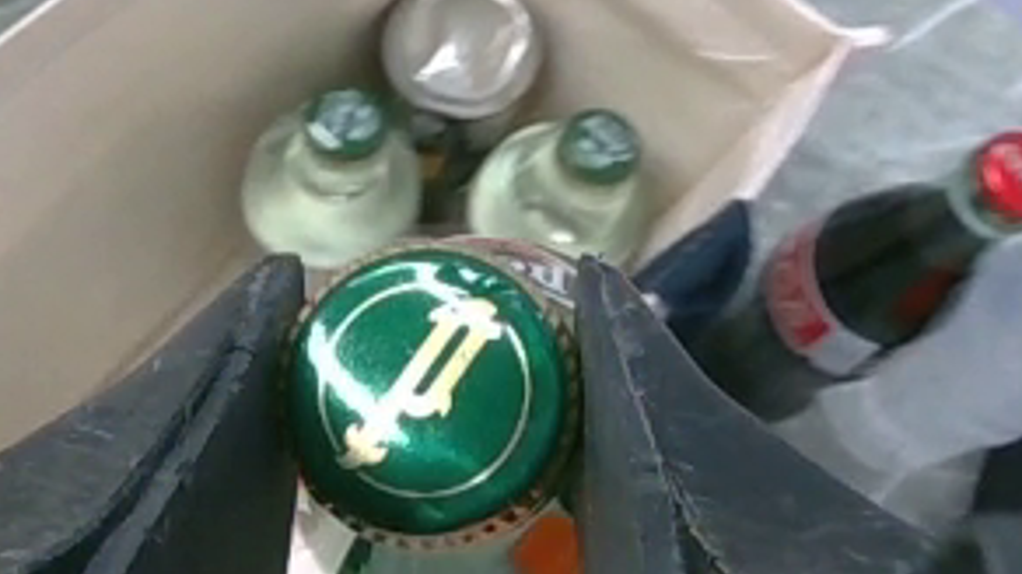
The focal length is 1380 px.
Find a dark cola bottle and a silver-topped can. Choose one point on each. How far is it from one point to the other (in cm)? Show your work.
Dark cola bottle: pixel (866, 274), depth ≈ 45.9 cm
Silver-topped can: pixel (463, 40), depth ≈ 48.9 cm
Gap in the image plane ≈ 15.7 cm
Depth gap = 48.9 - 45.9 = 3.0 cm
Straight-line distance = √(gap in the image plane² + depth gap²) = √(15.7² + 3.0²) = 16.0 cm
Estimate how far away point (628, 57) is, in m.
0.473
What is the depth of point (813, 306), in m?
0.483
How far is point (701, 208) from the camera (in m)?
0.435
